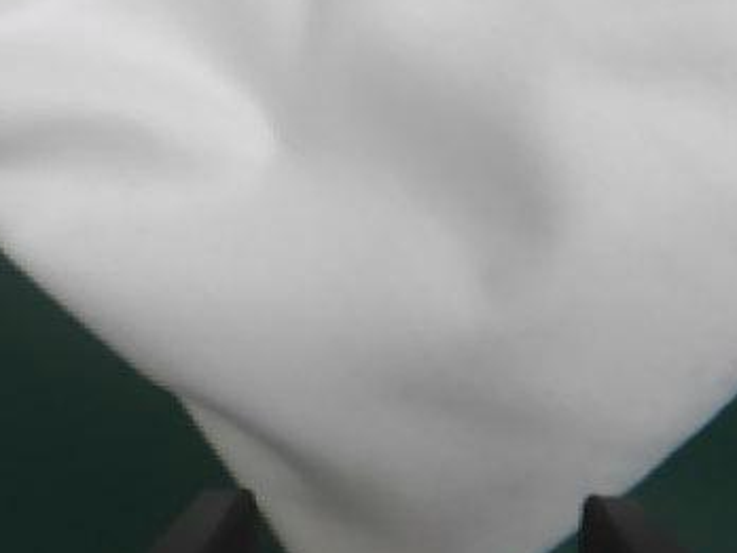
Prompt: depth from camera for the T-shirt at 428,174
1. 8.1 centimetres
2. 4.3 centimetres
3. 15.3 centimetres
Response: 3. 15.3 centimetres

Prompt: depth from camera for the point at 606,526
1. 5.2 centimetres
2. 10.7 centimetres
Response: 2. 10.7 centimetres

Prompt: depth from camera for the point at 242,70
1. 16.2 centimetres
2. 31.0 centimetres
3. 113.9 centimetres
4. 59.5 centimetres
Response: 1. 16.2 centimetres

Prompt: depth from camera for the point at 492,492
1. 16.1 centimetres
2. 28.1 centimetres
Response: 1. 16.1 centimetres

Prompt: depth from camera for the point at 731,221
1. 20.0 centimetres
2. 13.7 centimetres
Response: 2. 13.7 centimetres

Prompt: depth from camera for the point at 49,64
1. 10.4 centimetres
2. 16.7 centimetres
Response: 2. 16.7 centimetres

